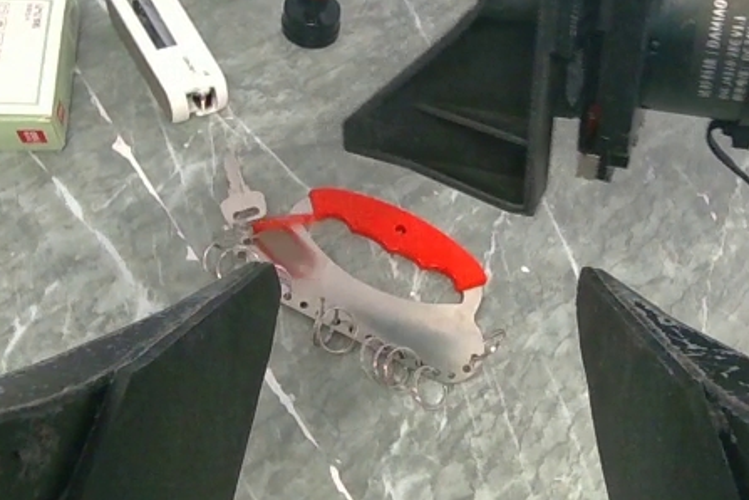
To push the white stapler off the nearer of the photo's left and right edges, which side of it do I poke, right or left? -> right
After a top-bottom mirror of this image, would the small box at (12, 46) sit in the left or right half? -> left
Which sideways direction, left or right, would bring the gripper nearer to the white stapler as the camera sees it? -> left
